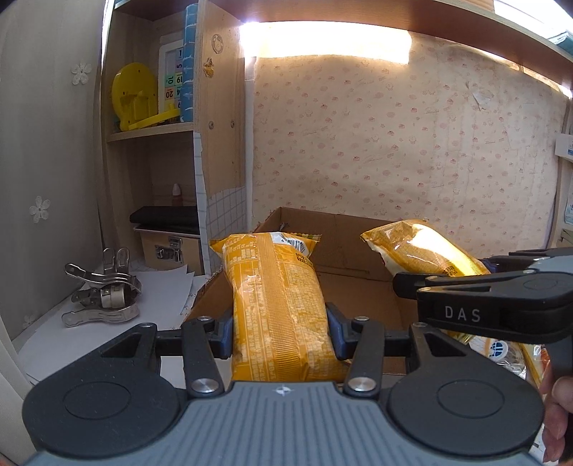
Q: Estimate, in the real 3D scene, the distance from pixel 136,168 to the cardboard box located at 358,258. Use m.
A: In the real scene, pixel 136,168 and the cardboard box located at 358,258 are separated by 0.445 metres, point to point.
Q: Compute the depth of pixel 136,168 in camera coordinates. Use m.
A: From the lens, pixel 136,168 is about 0.444 metres away.
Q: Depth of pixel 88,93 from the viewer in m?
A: The depth of pixel 88,93 is 0.251 metres.
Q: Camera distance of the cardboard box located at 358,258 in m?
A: The cardboard box located at 358,258 lies at roughly 0.449 metres from the camera.
